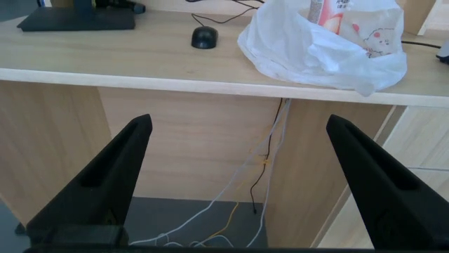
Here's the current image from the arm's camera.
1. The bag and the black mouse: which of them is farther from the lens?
black mouse
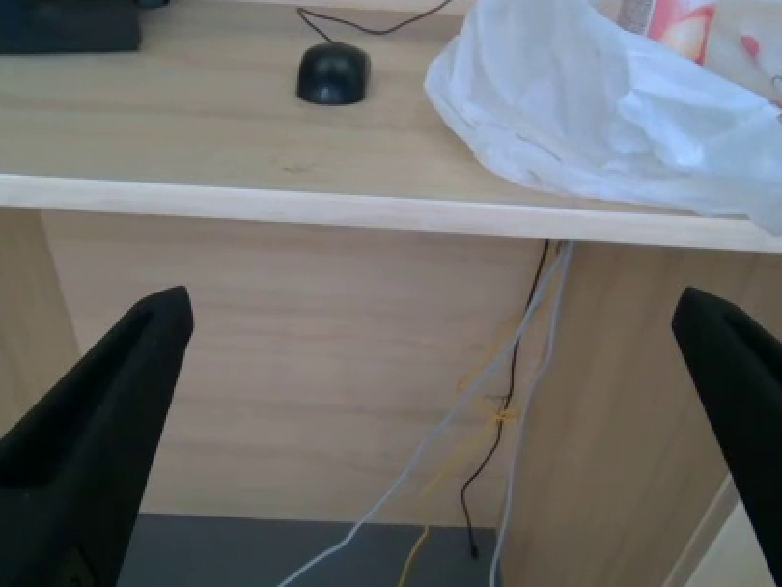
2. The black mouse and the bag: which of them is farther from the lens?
black mouse
